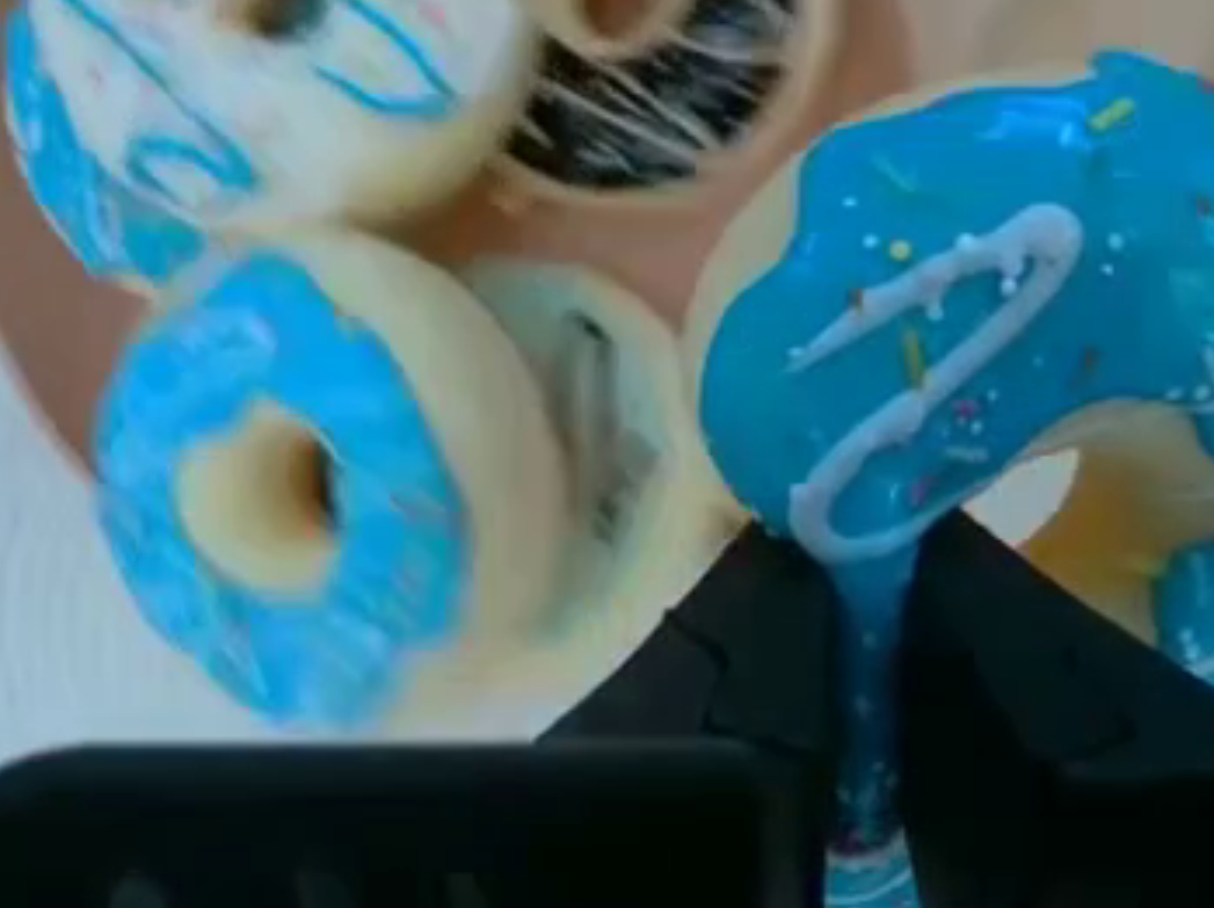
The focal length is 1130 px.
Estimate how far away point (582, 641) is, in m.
0.203
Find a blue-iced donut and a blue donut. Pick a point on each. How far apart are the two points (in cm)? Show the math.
Blue-iced donut: at (328, 471), depth: about 18.2 cm
Blue donut: at (252, 342), depth: about 17.2 cm
Gap across the image: about 2.2 cm
Depth gap = 18.2 - 17.2 = 1.0 cm
Straight-line distance = sqrt(gap across the image^2 + depth gap^2) = sqrt(2.2^2 + 1.0^2) = 2.4 cm
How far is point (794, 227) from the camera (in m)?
0.087
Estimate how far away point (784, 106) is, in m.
0.205
